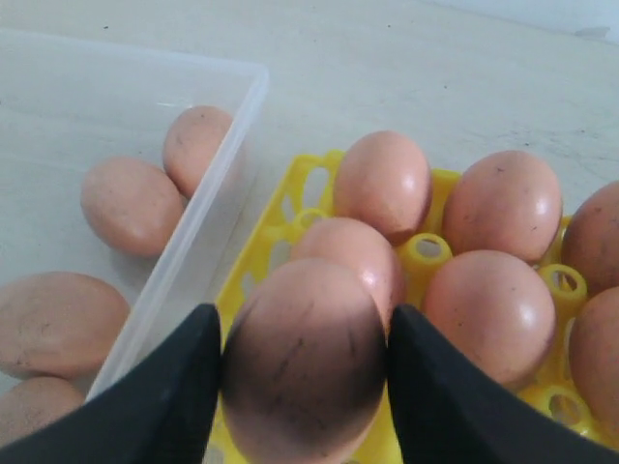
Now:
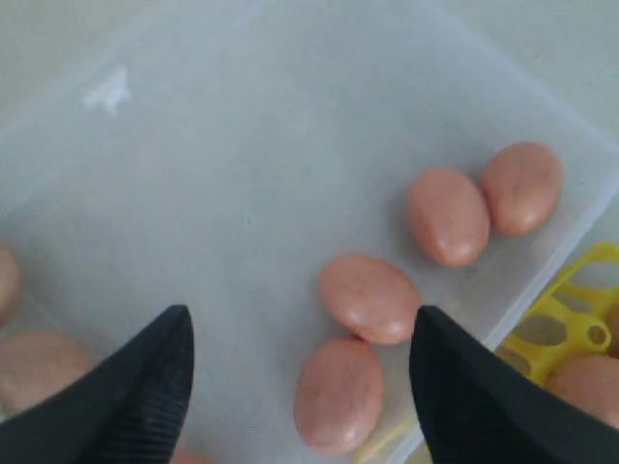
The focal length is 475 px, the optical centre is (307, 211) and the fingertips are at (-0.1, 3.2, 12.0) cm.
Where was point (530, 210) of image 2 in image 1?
[202, 151]
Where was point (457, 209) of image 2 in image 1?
[132, 187]
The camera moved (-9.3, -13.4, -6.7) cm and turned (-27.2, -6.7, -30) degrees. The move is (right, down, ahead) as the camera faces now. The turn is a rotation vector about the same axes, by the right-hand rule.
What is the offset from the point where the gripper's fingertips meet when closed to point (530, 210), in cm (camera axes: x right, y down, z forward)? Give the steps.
Match in image 1: (202, 151)
Lens distortion: small
Without the rotation = (202, 151) rotated by (27.2, 6.7, 30) degrees = (361, -143)
Parallax in y = -143 - 210 = -353 px
Pixels from centre = -143 - 211 = -354 px
Depth = (focal length * move down - pixels from centre * move ahead) / parallax = (475 * (-13.4) - (-354) * (-6.7)) / (-353) = (-6365 - 2371.8) / (-353) = -8736.8 / (-353) = 24.8 cm
Right of the camera: about 11.4 cm
Down from the camera: about -0.1 cm
From the fingertips = (right, down, depth) - fingertips = (11.4, -0.1, 24.8) - (-0.1, 3.2, 12.0) = (11.5, -3.3, 12.8) cm
Between the fingers? no
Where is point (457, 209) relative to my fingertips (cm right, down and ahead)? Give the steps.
Match in image 1: (132, 187)
Lens distortion: small
Without the rotation = (132, 187) rotated by (27.2, 6.7, 30) degrees = (269, -138)
Parallax in y = -138 - 209 = -347 px
Pixels from centre = -138 - 211 = -349 px
Depth = (focal length * move down - pixels from centre * move ahead) / parallax = (475 * (-13.4) - (-349) * (-6.7)) / (-347) = (-6365 - 2338.3) / (-347) = -8703.3 / (-347) = 25.1 cm
Right of the camera = (x - centre x) * depth / focal length = (457 - 307) * 25.1 / 475 = 7.9 cm
Down from the camera = (y - centre y) * depth / focal length = (209 - 211) * 25.1 / 475 = -0.1 cm
From the fingertips = (right, down, depth) - fingertips = (7.9, -0.1, 25.1) - (-0.1, 3.2, 12.0) = (8.0, -3.3, 13.1) cm
Between the fingers? no
